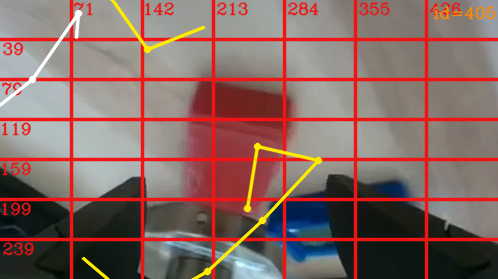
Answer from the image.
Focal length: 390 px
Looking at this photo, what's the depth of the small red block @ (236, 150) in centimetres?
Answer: 14.4 centimetres
